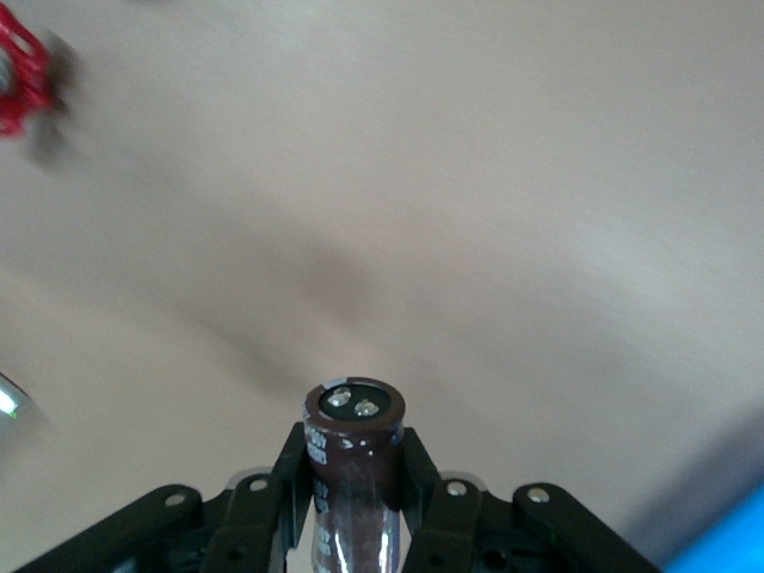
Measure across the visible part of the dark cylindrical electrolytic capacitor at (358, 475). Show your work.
True span: about 2.5 cm
Endpoints: (314, 475), (399, 475)
Span in the image = 399 - 314 = 85 px
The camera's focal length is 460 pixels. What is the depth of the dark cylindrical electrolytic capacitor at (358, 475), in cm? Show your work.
Distance = focal length * true span / span in the image = 460 * 2.5 / 85 = 13.5 cm
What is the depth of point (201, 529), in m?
0.11
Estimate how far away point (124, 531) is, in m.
0.10
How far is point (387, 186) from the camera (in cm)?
19.7
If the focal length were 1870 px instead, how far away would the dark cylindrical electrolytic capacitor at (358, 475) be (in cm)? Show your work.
Distance = focal length * true span / span in the image = 1870 * 2.5 / 85 = 55.0 cm
